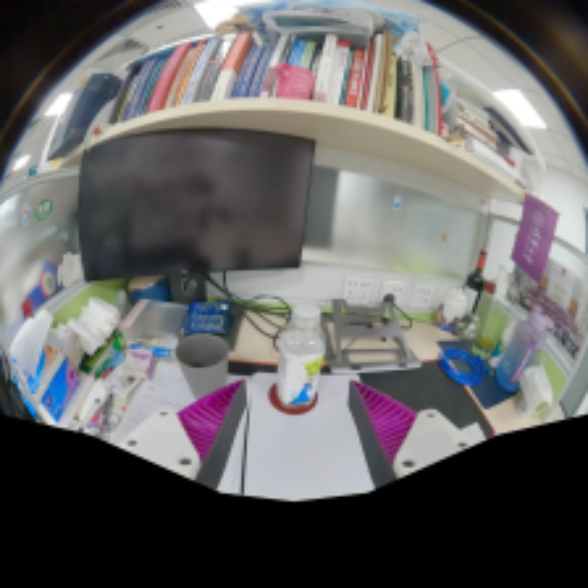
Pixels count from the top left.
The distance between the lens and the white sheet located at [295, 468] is 25.2 centimetres.
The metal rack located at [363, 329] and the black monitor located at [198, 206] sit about 47.2 centimetres from each other.
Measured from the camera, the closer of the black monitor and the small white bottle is the small white bottle.
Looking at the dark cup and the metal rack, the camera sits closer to the dark cup.
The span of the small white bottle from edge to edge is 6.3 centimetres.
